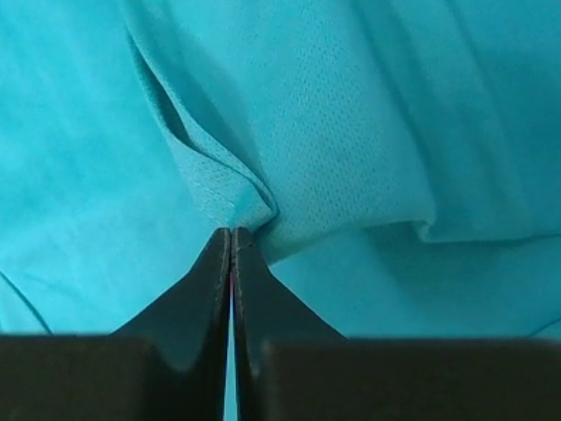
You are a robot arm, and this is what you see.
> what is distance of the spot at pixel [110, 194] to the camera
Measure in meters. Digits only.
0.233
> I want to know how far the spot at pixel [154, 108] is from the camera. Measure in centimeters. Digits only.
19.0
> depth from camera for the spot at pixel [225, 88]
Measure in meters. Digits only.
0.178
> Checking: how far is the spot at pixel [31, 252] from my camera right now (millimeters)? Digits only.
267
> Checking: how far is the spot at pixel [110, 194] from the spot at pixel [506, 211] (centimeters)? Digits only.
15.3
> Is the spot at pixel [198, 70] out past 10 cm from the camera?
yes
